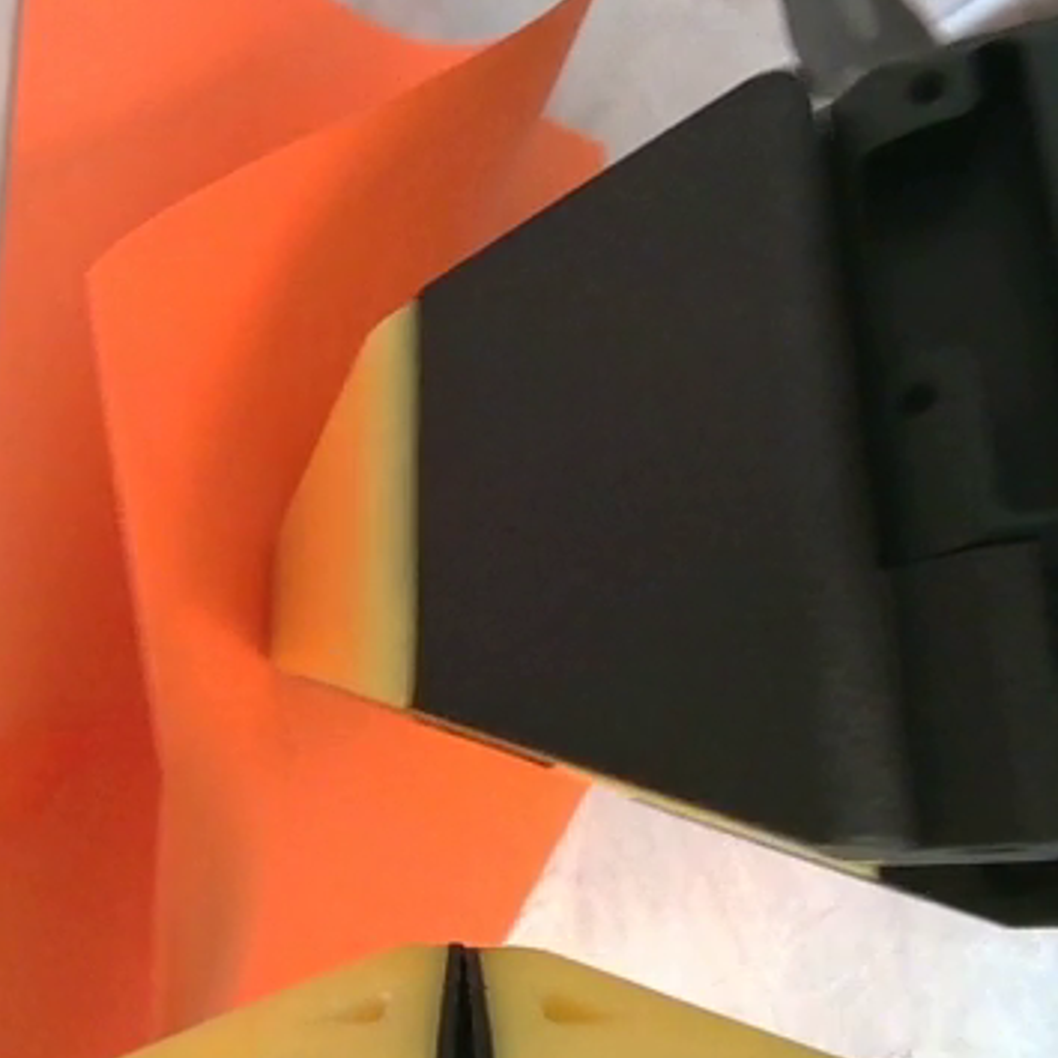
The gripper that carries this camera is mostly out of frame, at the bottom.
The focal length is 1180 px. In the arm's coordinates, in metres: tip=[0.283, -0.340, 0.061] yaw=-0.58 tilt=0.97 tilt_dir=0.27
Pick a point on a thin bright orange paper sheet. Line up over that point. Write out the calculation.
Thin bright orange paper sheet: pixel (249, 168)
Going straight down, the gripper lands at: (189, 964)
Offset right in the picture ≈ -0.002 m
Offset up in the picture ≈ 0.087 m
Picture right, in the arm's axes = (cos(yaw), sin(yaw)) = (cos(-0.58), sin(-0.58)) = (0.836, -0.548)
Picture up, in the arm's axes = (-sin(yaw), cos(yaw)) = (0.548, 0.836)
Move = offset right × picture right + offset up × picture up = -0.002 × (0.836, -0.548) + 0.087 × (0.548, 0.836) = (0.046, 0.074) m
Goal = tip + move = (0.283, -0.340) + (0.046, 0.074) = (0.329, -0.266) m
Length of the move = √(0.046² + 0.074²) = 0.087 m
Lined up before the move (within 0.02 m)? 0.087 ≥ 0.02, so no
